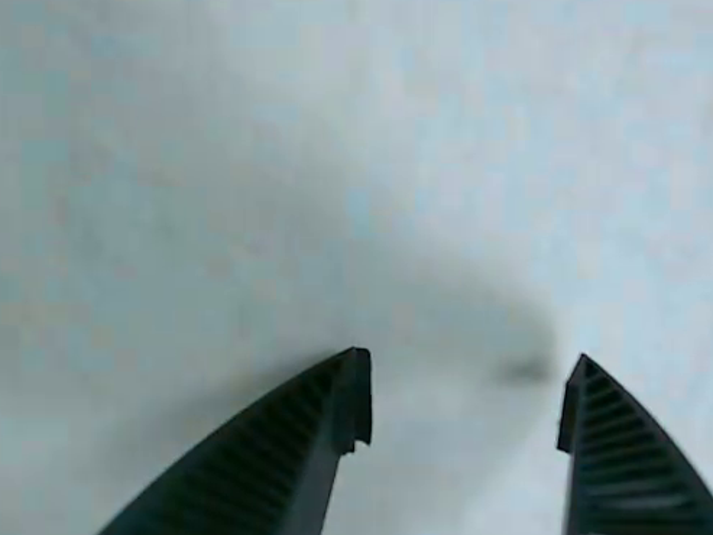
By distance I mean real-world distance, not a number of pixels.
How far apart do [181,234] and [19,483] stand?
0.184 ft

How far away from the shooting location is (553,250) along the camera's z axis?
12.6 cm

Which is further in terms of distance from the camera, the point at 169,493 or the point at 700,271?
the point at 700,271

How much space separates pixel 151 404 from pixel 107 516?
2.4 cm

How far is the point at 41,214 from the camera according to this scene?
12.2 cm

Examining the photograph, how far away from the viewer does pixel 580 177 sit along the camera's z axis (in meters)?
0.12

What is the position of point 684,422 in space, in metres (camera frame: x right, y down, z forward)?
(0.068, 0.032, 0.130)

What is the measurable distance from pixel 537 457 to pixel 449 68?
79mm

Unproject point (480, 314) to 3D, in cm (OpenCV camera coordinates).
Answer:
(2.4, 0.9, 12.7)

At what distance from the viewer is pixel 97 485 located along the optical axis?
0.13 meters

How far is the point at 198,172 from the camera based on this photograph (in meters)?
0.12

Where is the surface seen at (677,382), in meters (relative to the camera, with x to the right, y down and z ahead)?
(0.066, 0.024, 0.129)

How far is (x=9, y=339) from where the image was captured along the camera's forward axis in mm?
125

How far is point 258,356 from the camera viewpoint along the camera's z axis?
0.414 ft

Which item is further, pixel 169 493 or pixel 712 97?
pixel 712 97

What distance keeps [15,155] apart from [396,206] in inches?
2.68

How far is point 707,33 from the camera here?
0.399 feet

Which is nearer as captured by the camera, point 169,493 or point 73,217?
point 169,493

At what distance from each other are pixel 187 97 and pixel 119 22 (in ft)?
0.06

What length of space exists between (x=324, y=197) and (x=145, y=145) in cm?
3.3

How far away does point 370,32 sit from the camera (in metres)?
0.12
